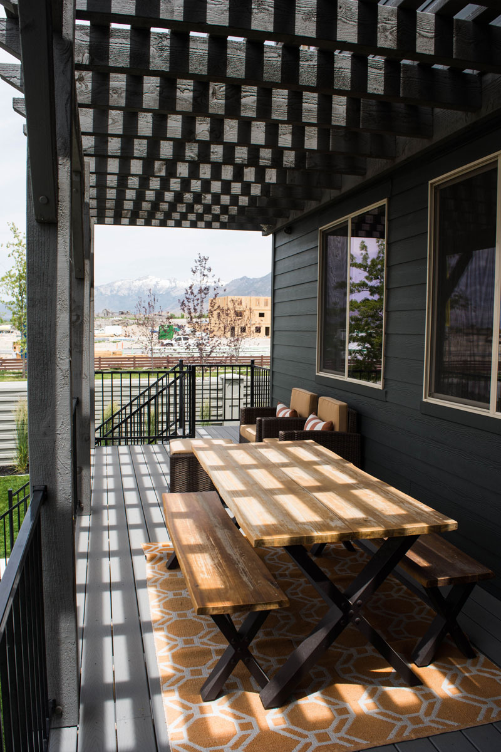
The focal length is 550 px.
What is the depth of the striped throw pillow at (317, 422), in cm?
481.2
